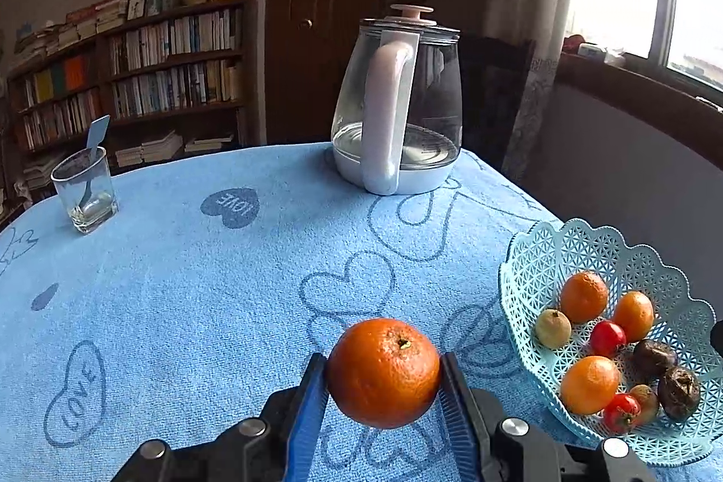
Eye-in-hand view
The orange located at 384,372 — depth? Approximately 10.2 cm.
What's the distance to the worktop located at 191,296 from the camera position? 22.7 cm from the camera.
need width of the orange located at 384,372 It measures about 3.8 cm.
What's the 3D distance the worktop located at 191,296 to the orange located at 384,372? 19.0 cm or so.
